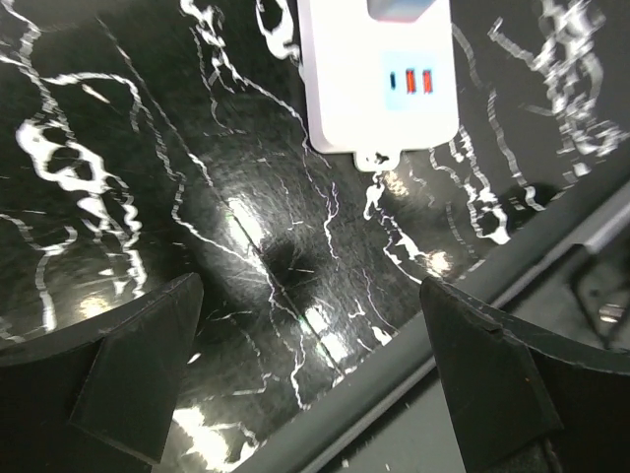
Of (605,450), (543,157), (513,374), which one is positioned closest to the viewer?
(605,450)

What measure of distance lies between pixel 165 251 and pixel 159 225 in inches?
0.55

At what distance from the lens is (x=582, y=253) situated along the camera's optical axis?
10.80 inches

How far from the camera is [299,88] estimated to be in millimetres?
213

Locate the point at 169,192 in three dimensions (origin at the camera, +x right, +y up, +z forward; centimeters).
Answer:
(-7.5, 2.4, 19.6)

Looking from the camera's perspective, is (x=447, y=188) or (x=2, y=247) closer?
(x=2, y=247)

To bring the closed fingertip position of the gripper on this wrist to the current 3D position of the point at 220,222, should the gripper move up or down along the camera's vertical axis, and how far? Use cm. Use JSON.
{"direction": "up", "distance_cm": 2.9}

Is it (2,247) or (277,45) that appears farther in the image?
(277,45)

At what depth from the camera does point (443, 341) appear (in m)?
0.126

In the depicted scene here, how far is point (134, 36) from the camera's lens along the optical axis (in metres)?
0.189

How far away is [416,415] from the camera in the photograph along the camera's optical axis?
0.787 ft

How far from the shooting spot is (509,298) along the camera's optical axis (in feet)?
0.867

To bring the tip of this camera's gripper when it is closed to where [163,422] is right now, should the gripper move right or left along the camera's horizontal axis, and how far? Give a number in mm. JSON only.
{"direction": "left", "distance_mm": 45}

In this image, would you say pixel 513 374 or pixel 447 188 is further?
pixel 447 188

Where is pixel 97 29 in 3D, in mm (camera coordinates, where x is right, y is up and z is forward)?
(-106, 102, 184)

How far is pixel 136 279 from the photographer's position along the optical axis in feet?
0.633

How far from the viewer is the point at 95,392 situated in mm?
78

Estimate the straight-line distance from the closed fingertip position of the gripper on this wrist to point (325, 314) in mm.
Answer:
77

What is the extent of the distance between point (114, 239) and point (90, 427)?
13.1 cm

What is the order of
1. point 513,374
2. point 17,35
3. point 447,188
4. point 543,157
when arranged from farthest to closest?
point 543,157 → point 447,188 → point 17,35 → point 513,374

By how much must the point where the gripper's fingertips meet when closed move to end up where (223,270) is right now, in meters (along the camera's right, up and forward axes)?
(-0.048, 0.003, 0.056)

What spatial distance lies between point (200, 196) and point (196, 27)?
8.8cm

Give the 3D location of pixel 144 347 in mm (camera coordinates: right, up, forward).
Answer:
(-46, -28, 101)

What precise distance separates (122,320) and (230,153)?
0.128 m

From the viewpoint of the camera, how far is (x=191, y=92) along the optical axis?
197 millimetres

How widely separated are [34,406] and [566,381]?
0.293 ft

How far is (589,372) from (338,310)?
16.6cm
